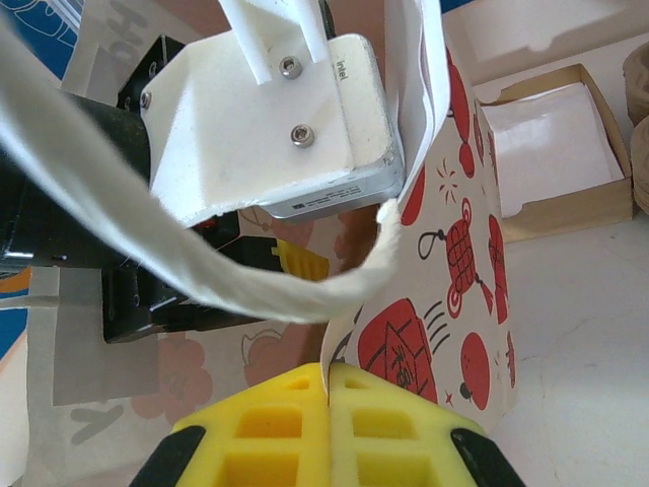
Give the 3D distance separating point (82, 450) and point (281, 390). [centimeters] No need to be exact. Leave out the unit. 12
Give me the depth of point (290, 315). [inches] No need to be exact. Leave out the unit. 3
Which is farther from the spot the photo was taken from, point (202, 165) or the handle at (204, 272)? point (202, 165)
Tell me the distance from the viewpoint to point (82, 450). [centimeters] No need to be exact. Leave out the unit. 15
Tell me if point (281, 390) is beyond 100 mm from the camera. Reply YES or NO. NO.
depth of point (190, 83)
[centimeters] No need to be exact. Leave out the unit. 11
